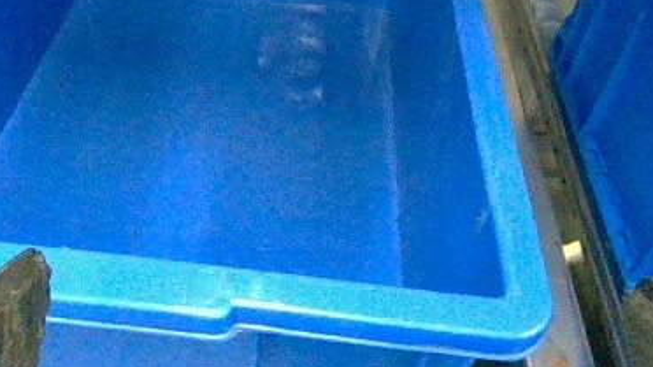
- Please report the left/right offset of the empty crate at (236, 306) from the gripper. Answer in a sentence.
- That's 21 millimeters to the left.
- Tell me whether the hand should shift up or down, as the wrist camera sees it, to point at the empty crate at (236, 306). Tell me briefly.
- Down, in its own frame.
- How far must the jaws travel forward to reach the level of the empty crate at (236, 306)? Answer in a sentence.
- That'd be 104 millimeters.
